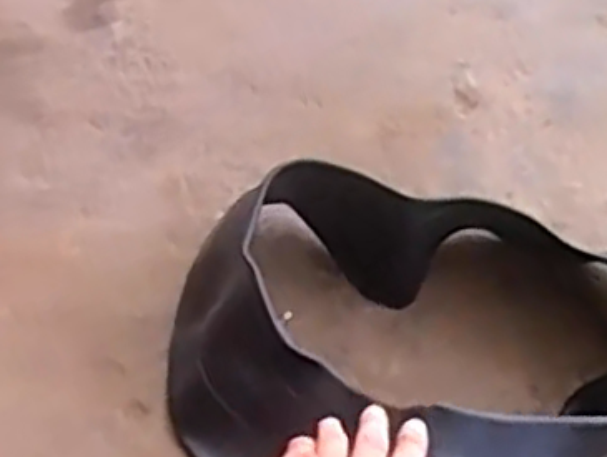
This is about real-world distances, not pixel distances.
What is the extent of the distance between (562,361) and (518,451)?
7.48 inches

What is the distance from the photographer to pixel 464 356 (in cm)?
87.2

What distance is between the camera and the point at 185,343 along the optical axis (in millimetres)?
846

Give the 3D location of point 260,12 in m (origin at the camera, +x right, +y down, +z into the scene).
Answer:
(-0.049, -0.244, 1.148)

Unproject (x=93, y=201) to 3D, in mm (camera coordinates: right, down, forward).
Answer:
(-199, -25, 972)

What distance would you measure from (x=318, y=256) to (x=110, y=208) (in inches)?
8.04

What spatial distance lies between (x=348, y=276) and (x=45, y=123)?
1.212ft

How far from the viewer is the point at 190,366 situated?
2.721 feet

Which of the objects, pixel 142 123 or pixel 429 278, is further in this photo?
pixel 142 123

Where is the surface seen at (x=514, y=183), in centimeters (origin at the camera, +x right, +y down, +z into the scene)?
(20.8, -4.4, 99.9)

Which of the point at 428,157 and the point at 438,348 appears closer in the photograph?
the point at 438,348

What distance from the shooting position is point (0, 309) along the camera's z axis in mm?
880

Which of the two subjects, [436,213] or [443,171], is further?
[443,171]

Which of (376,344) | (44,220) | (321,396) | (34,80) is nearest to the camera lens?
(321,396)

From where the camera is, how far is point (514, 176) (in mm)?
1005

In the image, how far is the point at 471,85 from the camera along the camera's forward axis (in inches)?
43.44

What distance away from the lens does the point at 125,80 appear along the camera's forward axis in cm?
108.8

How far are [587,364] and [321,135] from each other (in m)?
0.341

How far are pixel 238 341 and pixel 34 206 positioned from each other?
280mm

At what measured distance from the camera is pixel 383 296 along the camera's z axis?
0.890 m

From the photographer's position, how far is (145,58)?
1111 millimetres

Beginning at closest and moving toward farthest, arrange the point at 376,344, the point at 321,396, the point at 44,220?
the point at 321,396 → the point at 376,344 → the point at 44,220

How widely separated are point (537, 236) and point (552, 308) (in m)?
0.077
